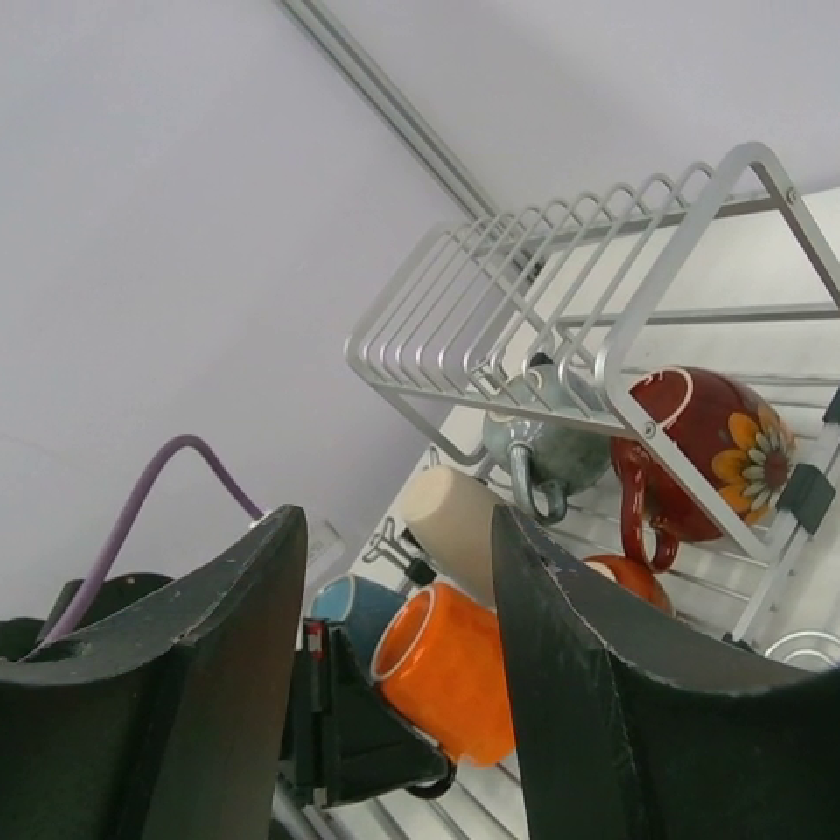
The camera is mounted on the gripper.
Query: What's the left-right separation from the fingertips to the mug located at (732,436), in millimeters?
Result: Right by 194 millimeters.
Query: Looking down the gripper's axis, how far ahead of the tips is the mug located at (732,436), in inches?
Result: Approximately 6.9 inches.
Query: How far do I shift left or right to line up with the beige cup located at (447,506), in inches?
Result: Right by 1.1 inches.
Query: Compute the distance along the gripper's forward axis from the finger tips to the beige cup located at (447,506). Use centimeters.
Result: Approximately 18.9 centimeters.
